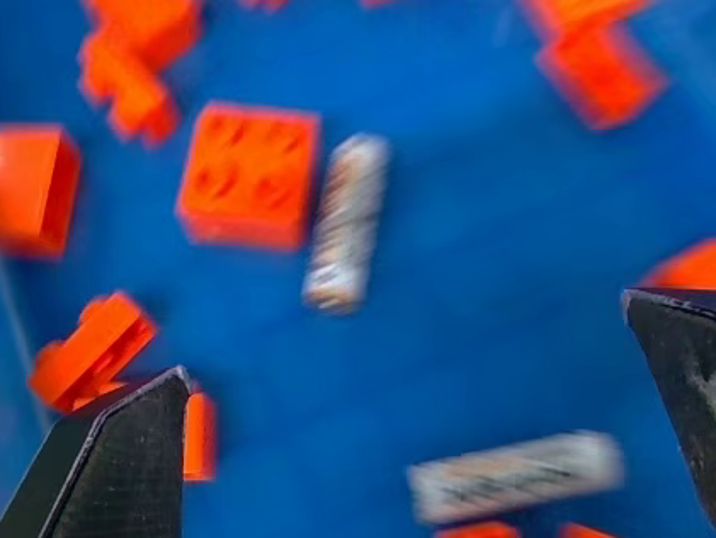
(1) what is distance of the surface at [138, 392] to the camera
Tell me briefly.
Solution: The estimated depth of the surface at [138, 392] from the camera is 8.7 centimeters.
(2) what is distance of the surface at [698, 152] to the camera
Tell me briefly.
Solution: The estimated depth of the surface at [698, 152] from the camera is 20.5 centimeters.
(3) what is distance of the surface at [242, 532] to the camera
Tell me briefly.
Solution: The estimated depth of the surface at [242, 532] from the camera is 16.2 centimeters.
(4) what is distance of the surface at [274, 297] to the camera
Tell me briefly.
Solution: The estimated depth of the surface at [274, 297] from the camera is 18.5 centimeters.
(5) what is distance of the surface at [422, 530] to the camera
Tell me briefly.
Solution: The estimated depth of the surface at [422, 530] from the camera is 16.4 centimeters.
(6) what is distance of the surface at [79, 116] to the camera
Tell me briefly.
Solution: The estimated depth of the surface at [79, 116] from the camera is 20.1 centimeters.
